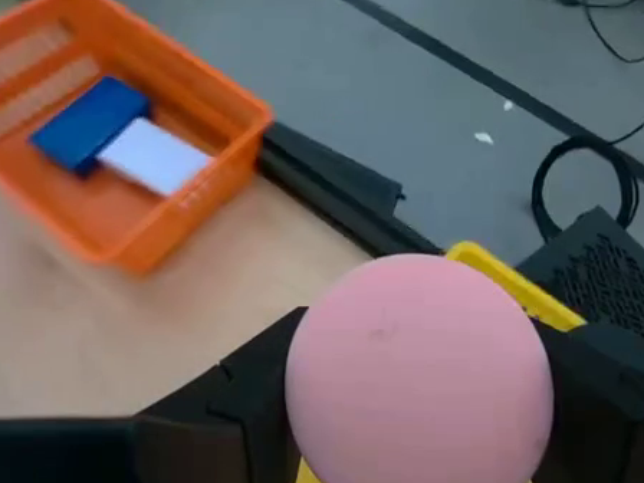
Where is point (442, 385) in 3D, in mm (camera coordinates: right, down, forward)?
(19, 22, 71)

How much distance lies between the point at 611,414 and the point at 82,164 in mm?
281

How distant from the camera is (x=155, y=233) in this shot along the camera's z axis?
0.222 meters

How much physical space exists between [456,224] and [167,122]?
1081mm

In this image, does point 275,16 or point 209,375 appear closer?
point 209,375

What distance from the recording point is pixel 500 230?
1.268 m

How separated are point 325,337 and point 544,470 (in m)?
0.045

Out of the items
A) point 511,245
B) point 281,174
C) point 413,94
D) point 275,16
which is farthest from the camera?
point 275,16

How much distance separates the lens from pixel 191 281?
257mm

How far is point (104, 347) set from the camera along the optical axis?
240mm

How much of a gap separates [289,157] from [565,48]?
1732 millimetres

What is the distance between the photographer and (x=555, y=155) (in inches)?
47.63

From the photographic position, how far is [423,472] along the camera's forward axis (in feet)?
0.220

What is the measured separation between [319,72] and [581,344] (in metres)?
1.535

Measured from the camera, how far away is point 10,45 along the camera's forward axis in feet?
0.872

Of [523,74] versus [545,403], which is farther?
[523,74]

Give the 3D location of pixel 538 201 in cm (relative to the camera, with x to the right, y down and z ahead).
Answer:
(60.9, -11.1, 126.7)

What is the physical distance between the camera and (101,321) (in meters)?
0.246

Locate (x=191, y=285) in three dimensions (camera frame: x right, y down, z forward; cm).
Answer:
(-6.9, 2.3, 25.6)

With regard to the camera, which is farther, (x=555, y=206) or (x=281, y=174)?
(x=555, y=206)

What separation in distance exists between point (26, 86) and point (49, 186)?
5.9 centimetres

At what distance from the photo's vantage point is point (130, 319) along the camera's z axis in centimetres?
24.6

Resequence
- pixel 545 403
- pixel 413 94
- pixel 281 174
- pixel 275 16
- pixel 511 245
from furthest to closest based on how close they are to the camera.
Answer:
pixel 275 16, pixel 413 94, pixel 511 245, pixel 281 174, pixel 545 403
